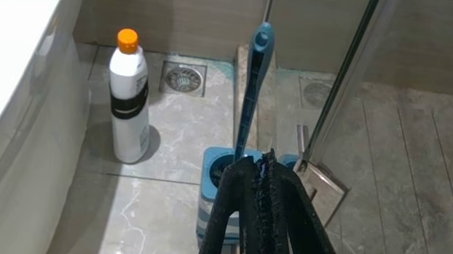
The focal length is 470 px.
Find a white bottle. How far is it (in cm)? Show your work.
Location: (127, 62)
Edge pixels: (110, 96), (147, 94)
Size in pixels = sqrt((147 - 110)^2 + (96 - 94)^2) = 37 px
Physical size ≈ 5.7 cm
Distance = focal length * physical size / size in pixels = 470 * 5.7 / 37 = 72.4 cm
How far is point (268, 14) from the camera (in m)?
0.900
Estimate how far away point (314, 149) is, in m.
0.497
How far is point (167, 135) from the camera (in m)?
0.893
